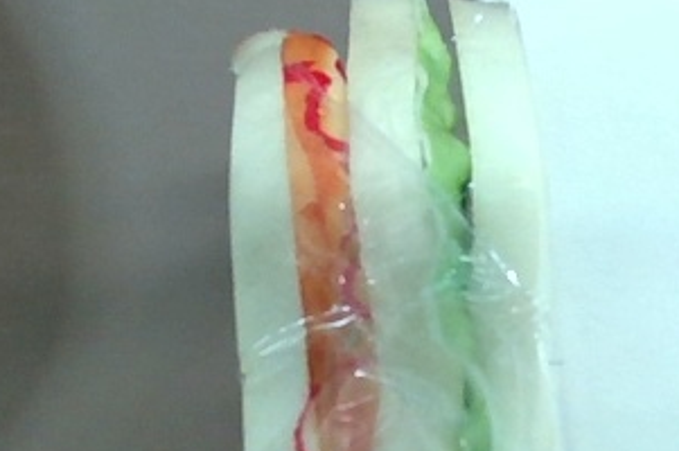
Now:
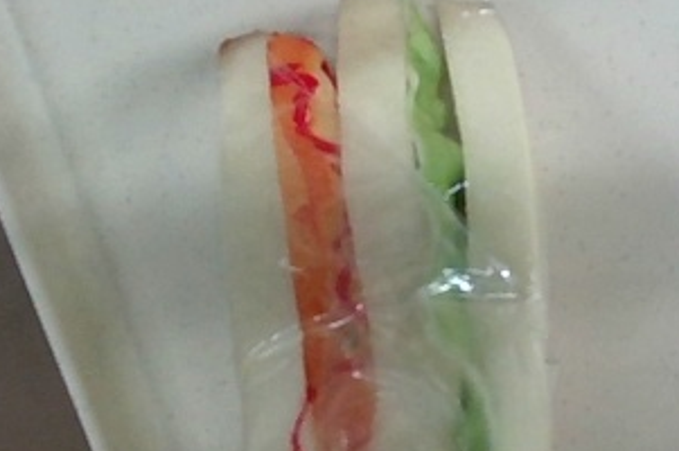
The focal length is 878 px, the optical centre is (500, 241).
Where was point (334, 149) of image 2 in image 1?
moved
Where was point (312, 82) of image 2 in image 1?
moved
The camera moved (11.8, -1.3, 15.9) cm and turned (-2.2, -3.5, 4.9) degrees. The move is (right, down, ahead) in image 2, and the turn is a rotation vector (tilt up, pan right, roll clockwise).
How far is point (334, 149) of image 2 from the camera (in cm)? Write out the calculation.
Match in image 1: it moved, so can't triangulate
Depth by eye: about 12.5 cm
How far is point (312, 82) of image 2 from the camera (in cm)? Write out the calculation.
Match in image 1: it moved, so can't triangulate
Depth by eye: about 13.2 cm
